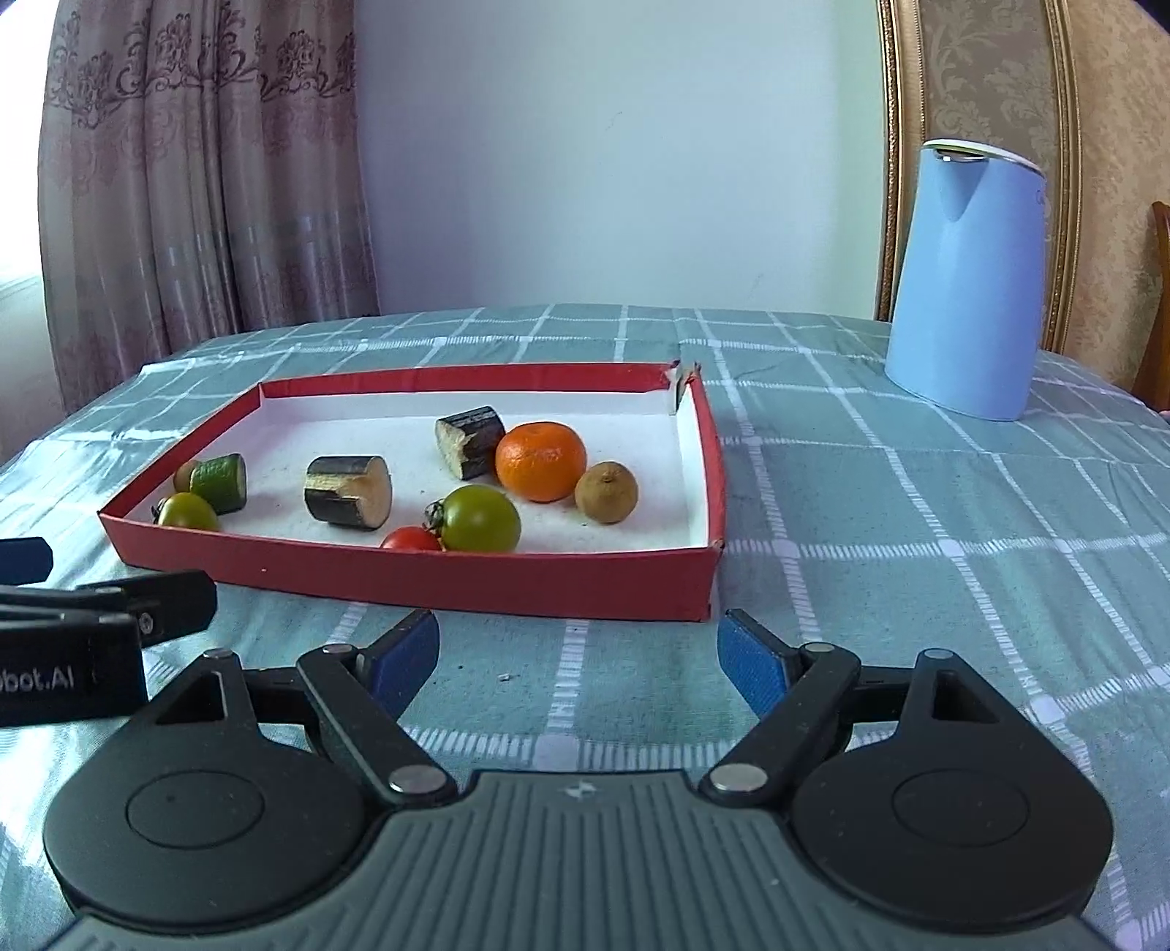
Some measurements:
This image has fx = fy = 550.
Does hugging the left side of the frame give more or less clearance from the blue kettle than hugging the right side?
More
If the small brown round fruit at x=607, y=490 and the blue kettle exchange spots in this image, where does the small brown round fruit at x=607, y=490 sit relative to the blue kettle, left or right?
Right
